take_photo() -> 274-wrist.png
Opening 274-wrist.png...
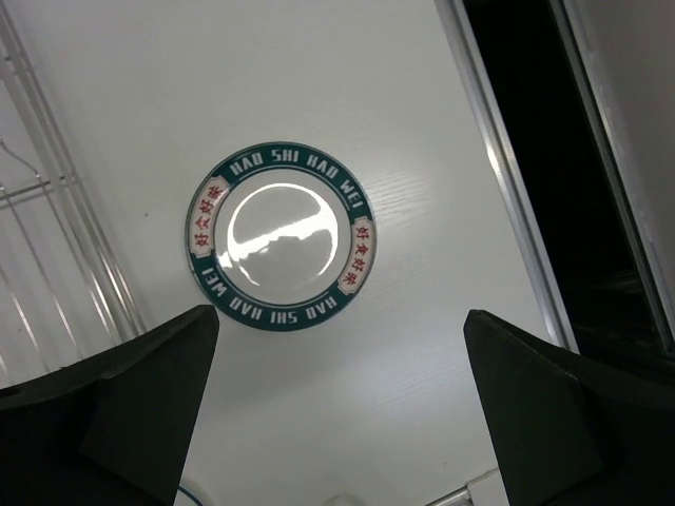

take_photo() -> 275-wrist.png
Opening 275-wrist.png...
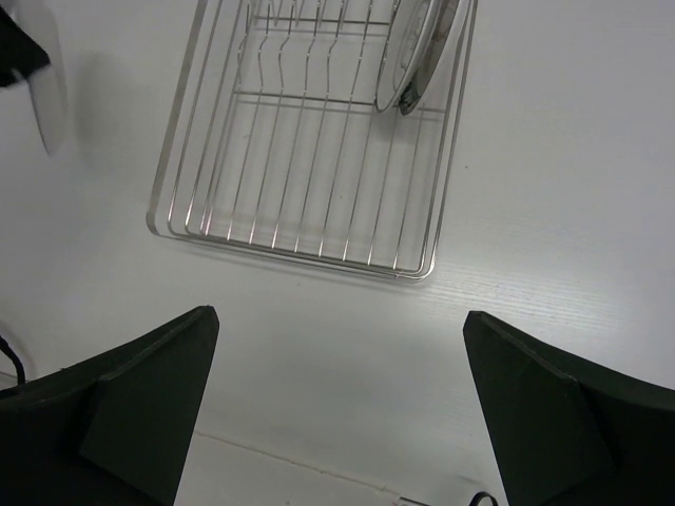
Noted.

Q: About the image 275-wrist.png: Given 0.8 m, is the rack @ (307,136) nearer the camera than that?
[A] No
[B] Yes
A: [B] Yes
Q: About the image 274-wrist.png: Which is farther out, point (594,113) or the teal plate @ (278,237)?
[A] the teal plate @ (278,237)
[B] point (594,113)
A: [B] point (594,113)
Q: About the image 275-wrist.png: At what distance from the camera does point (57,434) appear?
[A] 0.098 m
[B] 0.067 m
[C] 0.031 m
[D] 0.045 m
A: [B] 0.067 m
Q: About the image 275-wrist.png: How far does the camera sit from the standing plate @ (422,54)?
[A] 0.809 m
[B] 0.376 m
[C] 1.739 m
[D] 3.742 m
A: [B] 0.376 m
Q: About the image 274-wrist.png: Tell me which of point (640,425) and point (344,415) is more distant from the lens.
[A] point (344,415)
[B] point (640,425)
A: [A] point (344,415)
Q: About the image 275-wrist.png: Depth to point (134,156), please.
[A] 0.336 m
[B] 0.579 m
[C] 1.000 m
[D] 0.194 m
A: [B] 0.579 m
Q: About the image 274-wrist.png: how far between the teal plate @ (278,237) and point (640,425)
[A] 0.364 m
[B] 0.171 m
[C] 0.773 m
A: [A] 0.364 m
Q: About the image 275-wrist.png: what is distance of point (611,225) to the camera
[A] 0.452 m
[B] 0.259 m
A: [A] 0.452 m
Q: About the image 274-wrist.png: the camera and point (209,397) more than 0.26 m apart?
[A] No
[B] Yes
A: [B] Yes
